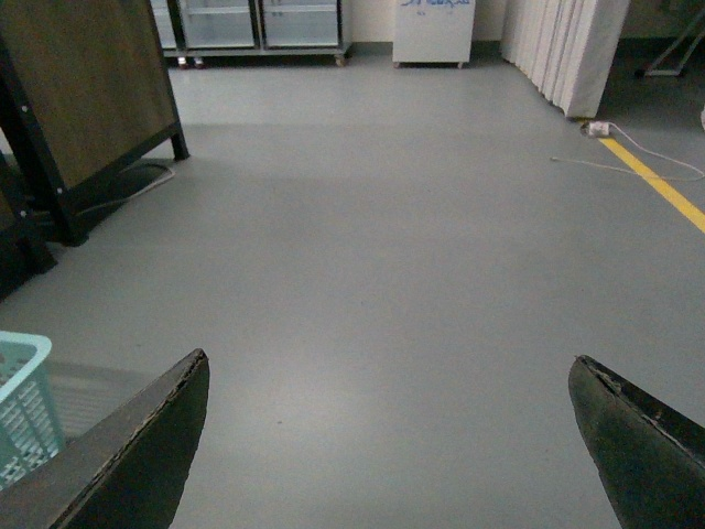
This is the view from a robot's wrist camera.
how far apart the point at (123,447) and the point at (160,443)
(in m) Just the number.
0.010
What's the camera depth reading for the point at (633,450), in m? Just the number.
0.080
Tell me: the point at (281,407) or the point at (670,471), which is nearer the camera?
point at (670,471)
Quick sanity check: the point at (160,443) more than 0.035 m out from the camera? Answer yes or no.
Yes.
